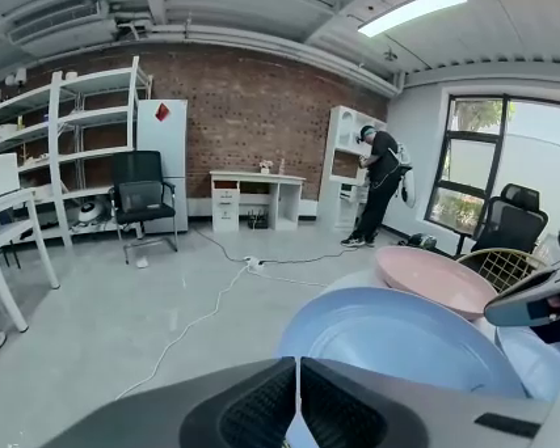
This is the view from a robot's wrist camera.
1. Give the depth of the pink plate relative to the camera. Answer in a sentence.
It's about 34 centimetres away.
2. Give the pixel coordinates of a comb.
No comb in view, so I can't say.
